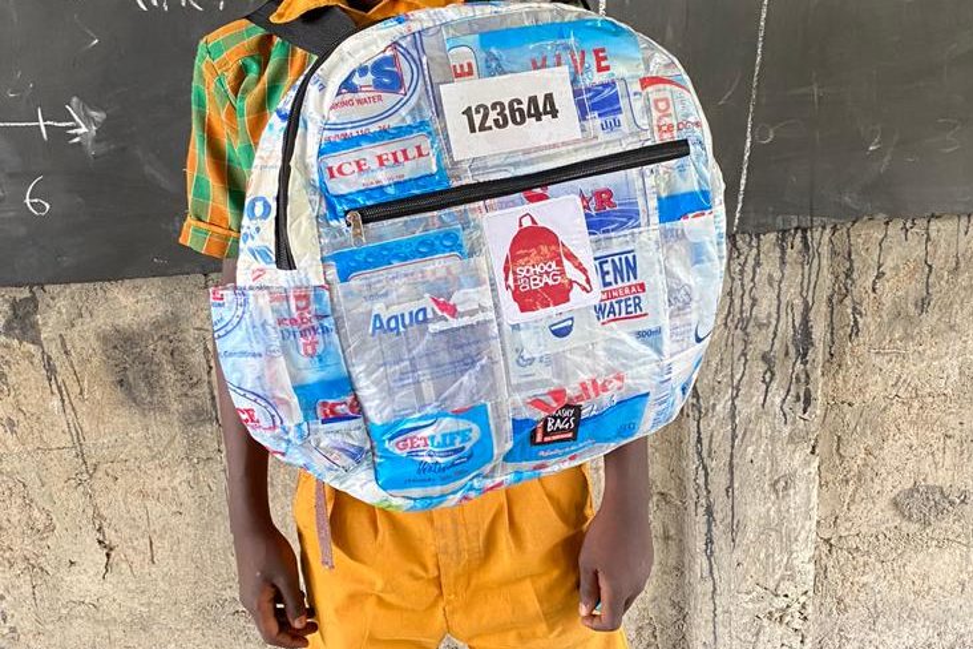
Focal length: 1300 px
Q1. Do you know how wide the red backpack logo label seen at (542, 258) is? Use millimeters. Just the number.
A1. 83

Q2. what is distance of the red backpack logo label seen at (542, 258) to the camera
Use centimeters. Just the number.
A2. 112.2

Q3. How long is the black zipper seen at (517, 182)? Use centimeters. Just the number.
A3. 29.7

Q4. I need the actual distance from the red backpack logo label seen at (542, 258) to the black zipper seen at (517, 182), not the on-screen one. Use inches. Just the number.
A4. 2.7

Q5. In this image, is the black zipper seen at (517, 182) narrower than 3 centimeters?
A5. Yes.

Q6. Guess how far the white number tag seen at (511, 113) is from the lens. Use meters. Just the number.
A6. 1.102

